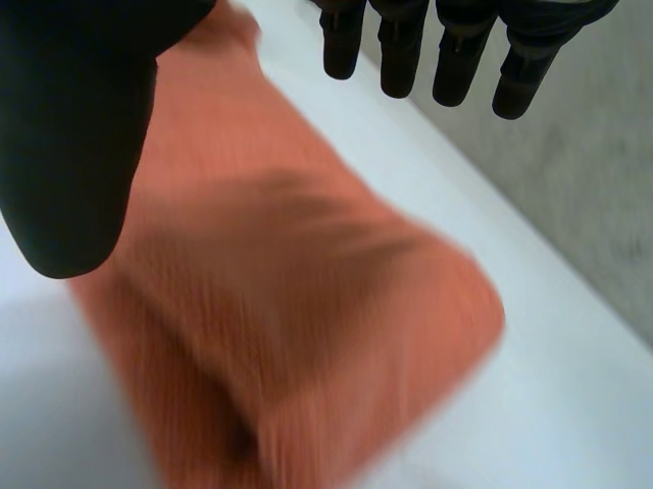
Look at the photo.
what is distance of the spot at <450, 224> to the camera
In mm, please. Number only.
Answer: 408
If I'm looking through this camera, how far away is the spot at <570, 56>? In mm, please. Number only.
Answer: 563
Which of the spot at <507, 452> and the spot at <614, 50> is the camera farther from?
Answer: spot at <614, 50>
